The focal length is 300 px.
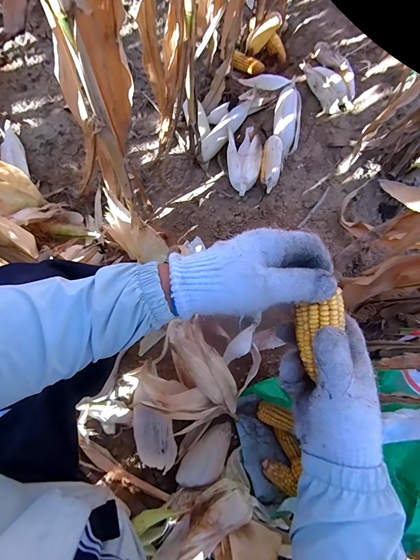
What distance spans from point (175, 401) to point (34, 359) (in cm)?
40.7

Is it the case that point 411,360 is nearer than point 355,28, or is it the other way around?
point 411,360

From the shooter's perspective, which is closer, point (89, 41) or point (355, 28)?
point (89, 41)

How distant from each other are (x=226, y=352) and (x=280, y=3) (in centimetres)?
124.0

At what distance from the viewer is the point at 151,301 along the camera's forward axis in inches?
9.80

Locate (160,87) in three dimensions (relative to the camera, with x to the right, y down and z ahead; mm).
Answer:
(-111, -431, 666)

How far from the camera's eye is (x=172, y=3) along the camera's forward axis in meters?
0.524

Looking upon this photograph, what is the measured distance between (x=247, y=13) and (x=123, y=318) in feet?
4.442

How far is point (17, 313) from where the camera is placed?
234 mm

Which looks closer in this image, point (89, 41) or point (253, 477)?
point (89, 41)

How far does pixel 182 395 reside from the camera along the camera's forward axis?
2.005ft

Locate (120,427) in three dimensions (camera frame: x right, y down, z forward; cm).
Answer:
(-20.3, 33.4, 67.7)

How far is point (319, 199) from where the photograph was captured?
0.899 m

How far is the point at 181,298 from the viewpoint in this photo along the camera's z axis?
0.832ft

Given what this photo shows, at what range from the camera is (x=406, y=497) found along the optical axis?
43.4cm

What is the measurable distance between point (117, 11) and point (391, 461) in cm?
80.4

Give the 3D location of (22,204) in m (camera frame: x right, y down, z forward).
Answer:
(-0.453, -0.181, 0.717)

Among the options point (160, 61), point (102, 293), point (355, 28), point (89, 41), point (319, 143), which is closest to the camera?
point (102, 293)

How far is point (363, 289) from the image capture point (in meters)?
0.695

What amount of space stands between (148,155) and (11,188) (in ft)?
1.348

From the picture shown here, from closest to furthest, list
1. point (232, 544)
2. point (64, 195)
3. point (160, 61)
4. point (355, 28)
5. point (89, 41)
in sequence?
1. point (89, 41)
2. point (232, 544)
3. point (160, 61)
4. point (64, 195)
5. point (355, 28)

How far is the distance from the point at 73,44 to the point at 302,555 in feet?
2.019

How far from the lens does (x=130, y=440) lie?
2.202ft
